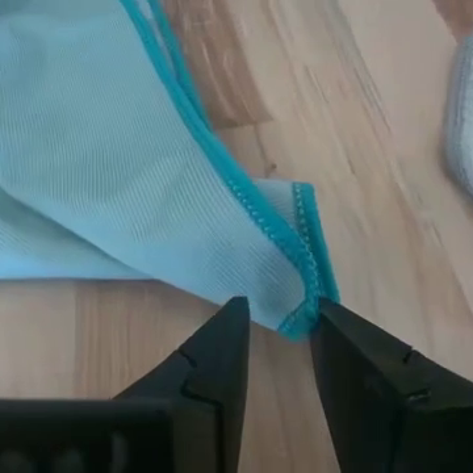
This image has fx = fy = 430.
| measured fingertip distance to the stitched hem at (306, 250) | 0.020 m |
